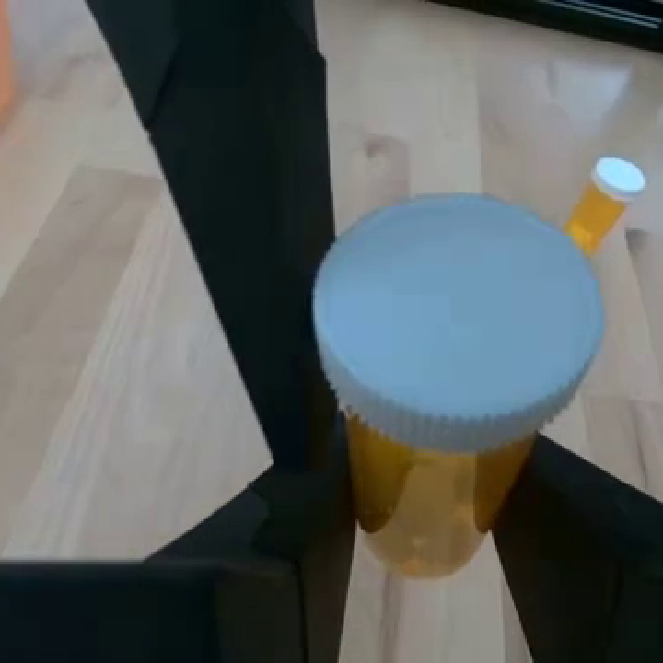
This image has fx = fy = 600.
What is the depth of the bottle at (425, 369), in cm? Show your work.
True span ≈ 2.3 cm
Edge pixels: (314, 301), (534, 435)
Apparent span = sqrt((534 - 314)^2 + (435 - 301)^2) = 258 px
Depth = focal length * true span / apparent span = 600 * 2.3 / 258 = 5.3 cm
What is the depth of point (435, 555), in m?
0.087
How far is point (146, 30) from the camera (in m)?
0.052
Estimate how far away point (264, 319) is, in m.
0.060
